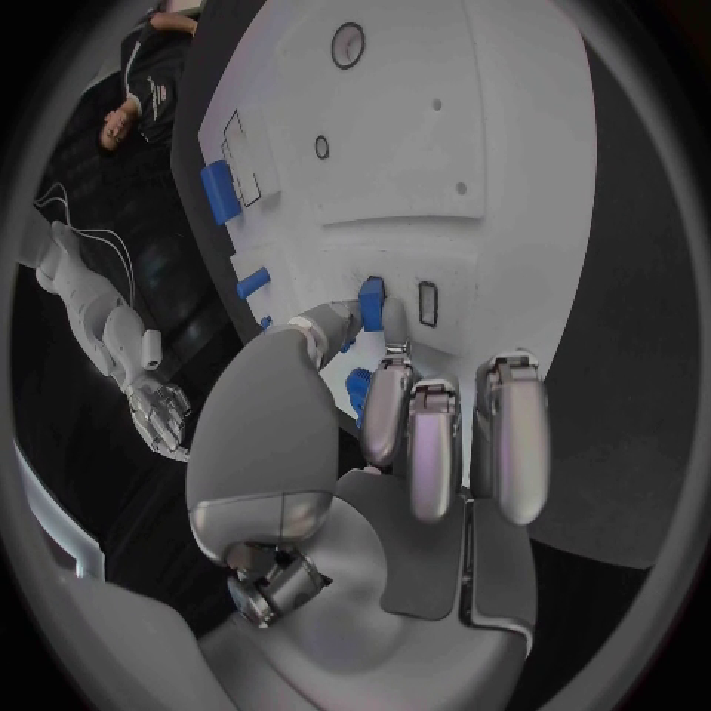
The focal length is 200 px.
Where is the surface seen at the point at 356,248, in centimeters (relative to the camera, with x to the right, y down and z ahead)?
(-0.1, -5.5, 12.2)

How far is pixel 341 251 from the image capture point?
0.13 metres

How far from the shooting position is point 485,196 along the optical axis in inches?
2.58

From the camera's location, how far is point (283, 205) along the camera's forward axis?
148 mm

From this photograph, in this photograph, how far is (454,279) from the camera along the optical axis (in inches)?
3.67

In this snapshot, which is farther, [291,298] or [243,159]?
[291,298]

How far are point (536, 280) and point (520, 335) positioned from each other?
0.03m

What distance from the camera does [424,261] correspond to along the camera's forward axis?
0.10m

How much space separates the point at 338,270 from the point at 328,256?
11 millimetres

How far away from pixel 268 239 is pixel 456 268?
0.591ft

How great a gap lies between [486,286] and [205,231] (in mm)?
445

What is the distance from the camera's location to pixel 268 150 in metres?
0.12

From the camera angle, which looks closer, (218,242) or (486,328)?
(486,328)

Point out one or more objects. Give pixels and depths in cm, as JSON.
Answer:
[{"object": "small blue peg", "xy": [372, 296], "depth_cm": 11.5}]

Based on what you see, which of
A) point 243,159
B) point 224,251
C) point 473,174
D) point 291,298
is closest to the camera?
point 473,174

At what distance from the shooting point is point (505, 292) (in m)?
0.08

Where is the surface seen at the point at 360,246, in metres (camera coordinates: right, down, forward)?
(0.001, -0.055, 0.121)

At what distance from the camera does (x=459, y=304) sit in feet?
0.32
